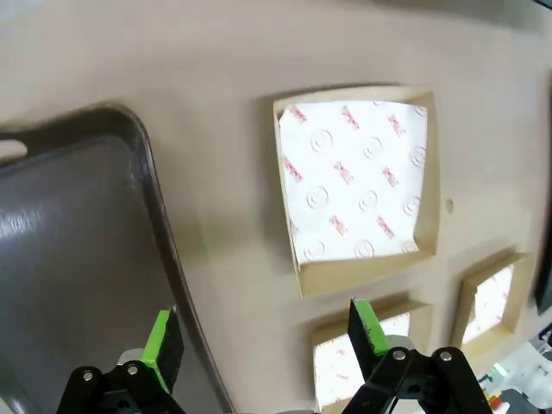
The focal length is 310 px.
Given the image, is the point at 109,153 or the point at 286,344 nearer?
the point at 109,153

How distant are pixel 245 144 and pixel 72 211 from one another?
14.2 cm

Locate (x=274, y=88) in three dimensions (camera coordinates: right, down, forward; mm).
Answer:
(3, -92, 219)

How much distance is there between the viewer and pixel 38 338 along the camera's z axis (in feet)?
0.735

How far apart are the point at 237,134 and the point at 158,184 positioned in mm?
67

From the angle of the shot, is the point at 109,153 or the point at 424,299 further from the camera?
the point at 424,299

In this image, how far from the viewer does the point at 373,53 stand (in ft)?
0.743

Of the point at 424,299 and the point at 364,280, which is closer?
the point at 364,280

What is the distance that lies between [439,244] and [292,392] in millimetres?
226

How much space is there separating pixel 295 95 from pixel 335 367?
27.2cm

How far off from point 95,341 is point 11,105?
0.702 feet

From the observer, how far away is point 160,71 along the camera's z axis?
0.197m

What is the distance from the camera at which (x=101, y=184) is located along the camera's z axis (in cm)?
20.3

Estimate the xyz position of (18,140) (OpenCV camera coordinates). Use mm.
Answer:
(-180, -52, 167)

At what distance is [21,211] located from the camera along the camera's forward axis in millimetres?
193

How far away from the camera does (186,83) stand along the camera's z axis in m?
0.204

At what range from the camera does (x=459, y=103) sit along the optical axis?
0.844 feet

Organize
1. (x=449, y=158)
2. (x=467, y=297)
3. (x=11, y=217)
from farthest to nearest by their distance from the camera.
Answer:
(x=467, y=297) > (x=449, y=158) > (x=11, y=217)

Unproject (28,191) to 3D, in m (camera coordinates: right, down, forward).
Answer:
(-0.186, -0.017, 0.191)

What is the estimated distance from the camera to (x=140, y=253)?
223mm

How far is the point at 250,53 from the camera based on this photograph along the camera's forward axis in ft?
0.681

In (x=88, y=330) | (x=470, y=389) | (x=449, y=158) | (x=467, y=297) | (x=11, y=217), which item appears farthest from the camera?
(x=467, y=297)

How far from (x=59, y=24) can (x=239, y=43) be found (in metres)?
0.143
